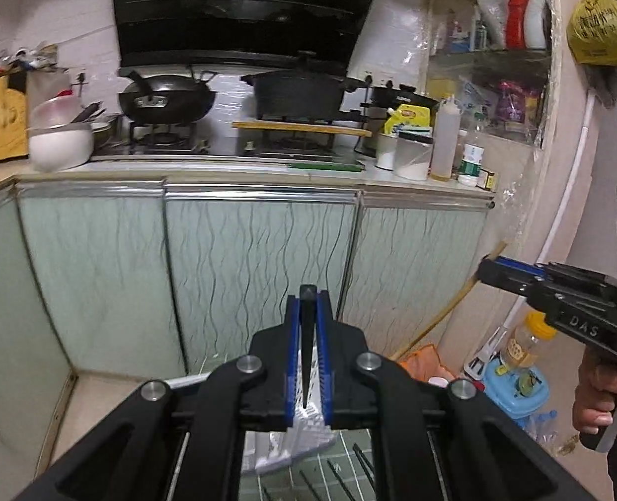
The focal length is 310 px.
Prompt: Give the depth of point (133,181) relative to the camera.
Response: Around 580 mm.

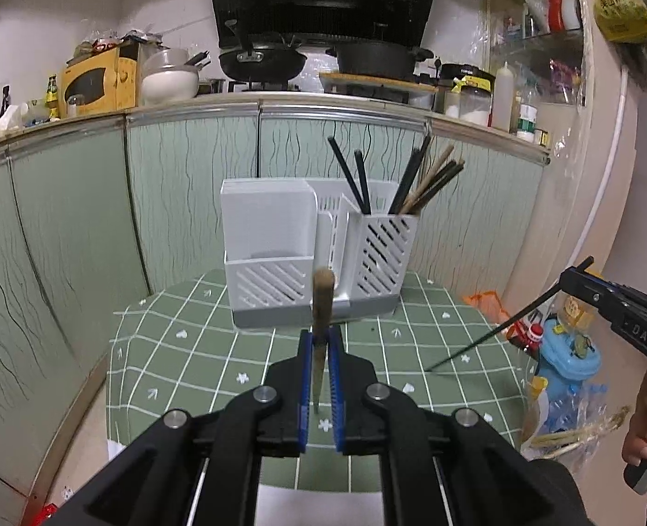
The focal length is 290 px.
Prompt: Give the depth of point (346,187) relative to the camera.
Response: Around 382 mm.

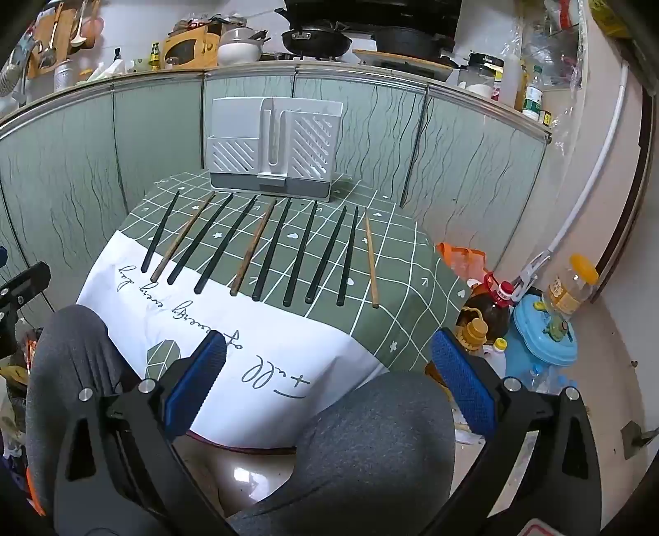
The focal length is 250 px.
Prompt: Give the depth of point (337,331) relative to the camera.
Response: Around 240 mm.

